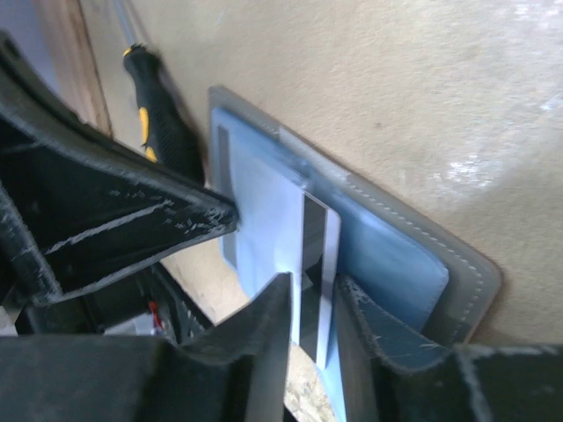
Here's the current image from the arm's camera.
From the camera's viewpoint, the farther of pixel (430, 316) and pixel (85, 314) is pixel (85, 314).
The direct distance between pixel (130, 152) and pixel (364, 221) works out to one hundred seven millimetres.
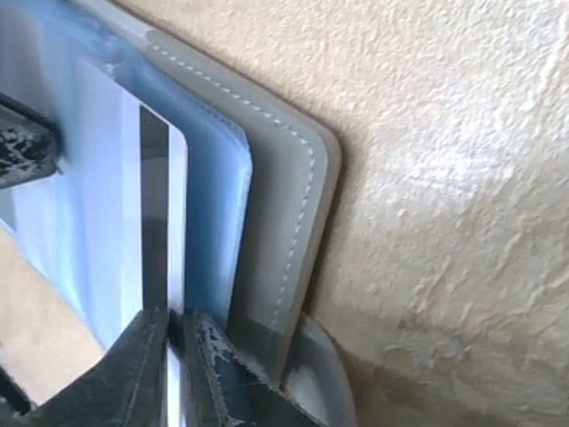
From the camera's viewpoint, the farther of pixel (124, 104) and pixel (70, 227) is pixel (70, 227).
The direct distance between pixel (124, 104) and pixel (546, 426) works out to one hundred three millimetres.
